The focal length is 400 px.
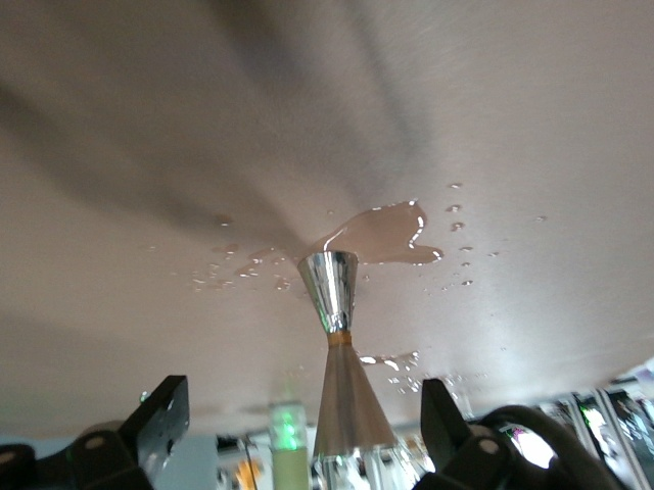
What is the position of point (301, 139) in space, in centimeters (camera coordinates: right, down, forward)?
(-1.2, -4.6, 16.7)

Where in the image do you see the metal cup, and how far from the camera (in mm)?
(342, 379), 228 mm

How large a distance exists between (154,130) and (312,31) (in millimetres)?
71

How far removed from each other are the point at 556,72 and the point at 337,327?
0.586ft

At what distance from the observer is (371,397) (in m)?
0.223

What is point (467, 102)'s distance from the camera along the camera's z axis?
0.529 feet

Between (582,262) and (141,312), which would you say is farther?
(582,262)

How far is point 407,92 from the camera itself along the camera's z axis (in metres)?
0.153

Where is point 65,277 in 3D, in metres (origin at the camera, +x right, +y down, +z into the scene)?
(-0.160, 0.017, 0.238)

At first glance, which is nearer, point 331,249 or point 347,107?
point 347,107

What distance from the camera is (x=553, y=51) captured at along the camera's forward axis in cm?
14.5

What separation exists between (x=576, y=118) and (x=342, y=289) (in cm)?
15.9

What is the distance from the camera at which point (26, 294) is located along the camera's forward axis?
0.250 m

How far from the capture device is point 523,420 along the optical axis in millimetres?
130

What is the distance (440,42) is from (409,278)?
20.1 cm

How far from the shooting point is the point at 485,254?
0.293 m

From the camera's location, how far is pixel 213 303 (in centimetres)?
30.1

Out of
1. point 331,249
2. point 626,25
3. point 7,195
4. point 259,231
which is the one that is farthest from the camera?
point 331,249
